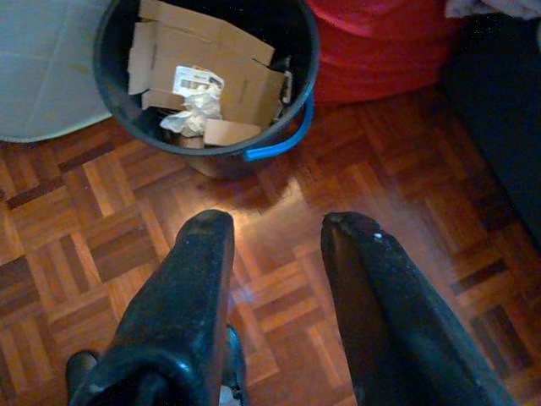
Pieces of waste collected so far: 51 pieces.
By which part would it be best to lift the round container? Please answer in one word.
Handle
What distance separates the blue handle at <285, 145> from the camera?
roughly 18.3in
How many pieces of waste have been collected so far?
51 pieces
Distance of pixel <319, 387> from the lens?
roughly 25.0in
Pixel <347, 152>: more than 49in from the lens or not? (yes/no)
no
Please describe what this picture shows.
The picture shows two dark gripper fingers above a wooden parquet floor, with a dark bucket holding cardboard and crumpled paper ahead of them and a red fabric item behind it.
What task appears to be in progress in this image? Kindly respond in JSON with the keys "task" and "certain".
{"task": "possibly putting waste into a bucket or picking it up", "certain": false}
